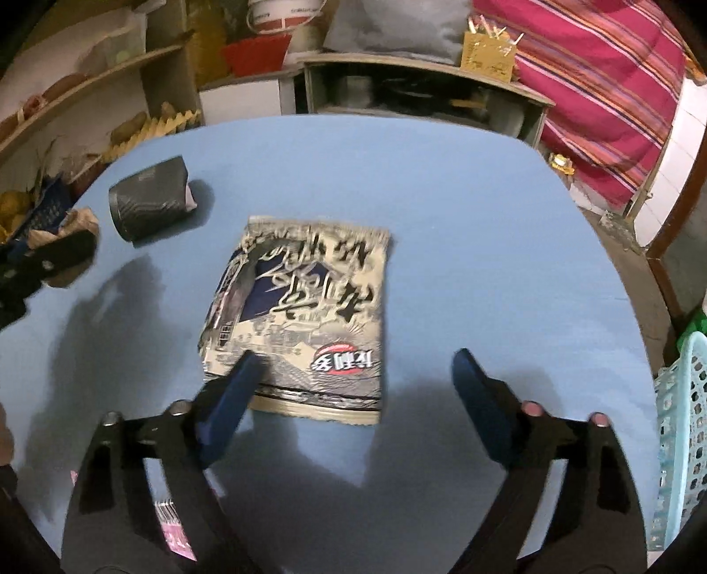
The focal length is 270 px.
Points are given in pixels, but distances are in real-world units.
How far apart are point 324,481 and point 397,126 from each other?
0.355 m

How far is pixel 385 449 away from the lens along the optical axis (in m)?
0.102

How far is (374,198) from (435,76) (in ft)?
2.670

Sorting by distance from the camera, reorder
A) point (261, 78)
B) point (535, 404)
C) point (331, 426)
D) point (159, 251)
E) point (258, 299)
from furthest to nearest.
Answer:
point (261, 78) → point (159, 251) → point (258, 299) → point (331, 426) → point (535, 404)

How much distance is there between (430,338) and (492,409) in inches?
2.58

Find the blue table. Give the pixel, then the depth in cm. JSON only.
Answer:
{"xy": [486, 220], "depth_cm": 19.4}

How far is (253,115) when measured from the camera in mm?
690

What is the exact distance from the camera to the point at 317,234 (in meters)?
0.163

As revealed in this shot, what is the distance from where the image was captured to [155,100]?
0.614m

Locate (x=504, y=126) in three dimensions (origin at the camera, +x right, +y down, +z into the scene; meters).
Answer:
(0.487, -0.498, 0.678)

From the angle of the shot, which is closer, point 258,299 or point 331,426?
point 331,426

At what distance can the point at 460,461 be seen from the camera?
0.314ft

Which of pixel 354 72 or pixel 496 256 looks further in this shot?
pixel 354 72

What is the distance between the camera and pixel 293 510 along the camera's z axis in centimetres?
8.3

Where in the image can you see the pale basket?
(681, 419)

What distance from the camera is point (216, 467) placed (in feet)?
0.302

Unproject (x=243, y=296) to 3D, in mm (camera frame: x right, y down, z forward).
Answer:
(-57, 8, 133)

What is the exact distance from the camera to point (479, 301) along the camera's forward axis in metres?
0.149

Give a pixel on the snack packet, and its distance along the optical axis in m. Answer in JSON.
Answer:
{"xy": [305, 309], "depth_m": 0.129}

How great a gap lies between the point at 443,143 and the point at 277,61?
70.4 cm
